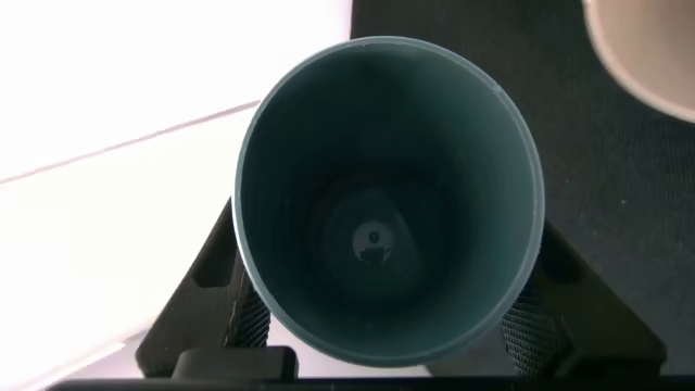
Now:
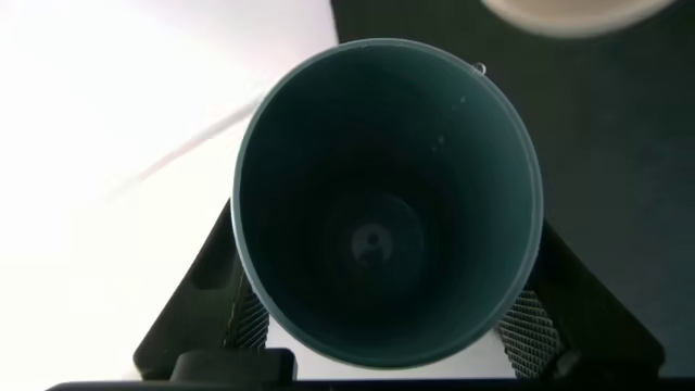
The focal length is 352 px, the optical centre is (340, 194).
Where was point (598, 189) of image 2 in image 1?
[601, 273]
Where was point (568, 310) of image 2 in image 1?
on the gripper
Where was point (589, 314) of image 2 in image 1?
on the gripper
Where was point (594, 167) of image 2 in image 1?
[601, 251]
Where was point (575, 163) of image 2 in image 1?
[583, 243]
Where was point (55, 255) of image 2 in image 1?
out of view
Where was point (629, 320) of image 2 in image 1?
on the gripper
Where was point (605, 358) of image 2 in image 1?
on the gripper
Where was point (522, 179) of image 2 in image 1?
on the gripper
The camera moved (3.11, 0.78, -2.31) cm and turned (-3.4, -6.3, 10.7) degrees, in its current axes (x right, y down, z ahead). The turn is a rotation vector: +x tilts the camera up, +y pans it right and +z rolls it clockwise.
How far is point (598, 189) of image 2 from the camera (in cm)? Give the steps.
Same point in image 1: (601, 273)
Lens distortion: small
With the camera's turn undone = (601, 273) rotated by (3.4, 6.3, -10.7) degrees = (673, 200)
Shift in x = 673 - 598 = 75 px
Pixels from centre = 673 - 340 = 333 px
Depth = (focal length * move right - pixels from centre * move ahead) / shift = (352 * 3.11 - 333 * (-2.31)) / 75 = (1094.72 - (-769.23)) / 75 = 1863.95 / 75 = 24.9 cm
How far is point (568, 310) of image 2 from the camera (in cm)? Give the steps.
Same point in image 1: it moves with the camera, so can't triangulate
Estimated depth ~ 7.5 cm
